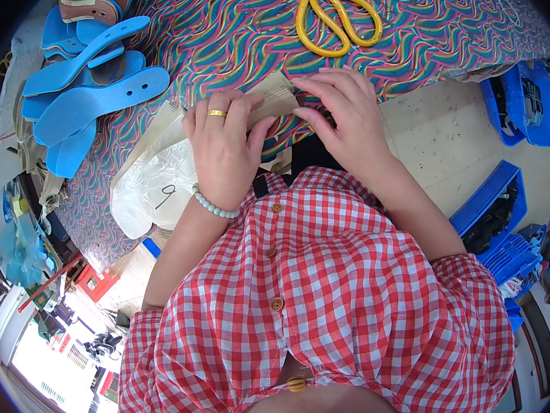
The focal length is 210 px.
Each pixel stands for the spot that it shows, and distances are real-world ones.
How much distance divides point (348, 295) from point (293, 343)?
5.4 centimetres

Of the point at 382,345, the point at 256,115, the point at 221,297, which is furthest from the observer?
the point at 256,115

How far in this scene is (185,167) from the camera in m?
0.285

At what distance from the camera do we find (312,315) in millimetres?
141

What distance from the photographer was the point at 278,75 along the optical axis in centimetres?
22.0

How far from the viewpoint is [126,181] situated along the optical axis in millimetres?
325

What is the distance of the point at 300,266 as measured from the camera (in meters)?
0.173

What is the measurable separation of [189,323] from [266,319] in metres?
0.063

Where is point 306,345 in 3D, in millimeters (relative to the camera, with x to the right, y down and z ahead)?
(21, 98, 124)

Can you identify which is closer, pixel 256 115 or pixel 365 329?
pixel 365 329

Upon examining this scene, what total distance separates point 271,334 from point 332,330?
0.048 metres

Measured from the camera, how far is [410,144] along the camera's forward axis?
2.701 ft

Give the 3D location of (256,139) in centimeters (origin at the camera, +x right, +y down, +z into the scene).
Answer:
(-2.2, -7.7, 23.5)

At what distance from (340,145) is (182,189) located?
0.236 m

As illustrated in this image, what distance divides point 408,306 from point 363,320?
1.46 inches

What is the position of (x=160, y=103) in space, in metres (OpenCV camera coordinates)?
(-0.176, -0.158, 0.259)

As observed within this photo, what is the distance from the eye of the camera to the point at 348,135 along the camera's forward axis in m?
0.196

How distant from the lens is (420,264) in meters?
0.134

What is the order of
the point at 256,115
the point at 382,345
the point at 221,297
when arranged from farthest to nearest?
the point at 256,115
the point at 221,297
the point at 382,345

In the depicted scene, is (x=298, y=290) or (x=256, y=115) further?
(x=256, y=115)

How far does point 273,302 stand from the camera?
158mm

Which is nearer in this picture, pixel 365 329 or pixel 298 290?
pixel 365 329

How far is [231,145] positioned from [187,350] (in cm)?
18.3
